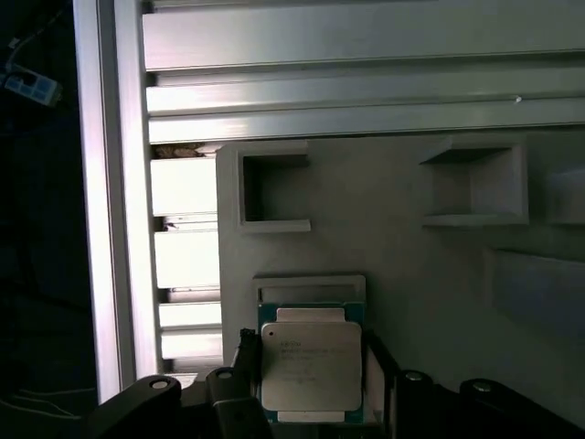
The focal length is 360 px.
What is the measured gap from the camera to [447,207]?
0.627 feet

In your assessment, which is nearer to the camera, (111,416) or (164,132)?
(111,416)

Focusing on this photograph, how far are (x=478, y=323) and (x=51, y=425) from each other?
130.8 centimetres

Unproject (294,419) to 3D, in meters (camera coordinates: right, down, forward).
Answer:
(0.002, 0.081, 0.152)

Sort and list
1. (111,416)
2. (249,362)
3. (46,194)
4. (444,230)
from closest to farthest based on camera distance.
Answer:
(111,416) < (249,362) < (444,230) < (46,194)

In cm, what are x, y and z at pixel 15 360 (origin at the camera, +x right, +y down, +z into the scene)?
(-81.2, 39.6, 105.5)

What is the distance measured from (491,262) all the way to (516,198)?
0.048m

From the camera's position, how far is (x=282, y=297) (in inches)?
7.16

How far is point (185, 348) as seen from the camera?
0.661 feet

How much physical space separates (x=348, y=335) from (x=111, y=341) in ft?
0.442

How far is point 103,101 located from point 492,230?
0.222 m

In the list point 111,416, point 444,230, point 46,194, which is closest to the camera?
point 111,416

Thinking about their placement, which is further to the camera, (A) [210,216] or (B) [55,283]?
(B) [55,283]

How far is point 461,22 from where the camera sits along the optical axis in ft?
0.640

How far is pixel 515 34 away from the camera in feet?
0.640

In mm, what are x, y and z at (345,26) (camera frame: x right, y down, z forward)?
(30, -108, 196)

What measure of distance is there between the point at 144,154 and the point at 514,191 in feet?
0.602

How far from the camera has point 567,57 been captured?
7.74 inches

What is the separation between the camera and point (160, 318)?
0.663 feet

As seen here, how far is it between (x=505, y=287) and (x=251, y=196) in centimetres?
13.2

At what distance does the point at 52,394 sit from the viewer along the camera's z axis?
3.473 feet

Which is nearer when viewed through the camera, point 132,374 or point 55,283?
point 132,374

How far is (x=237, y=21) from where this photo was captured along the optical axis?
196mm
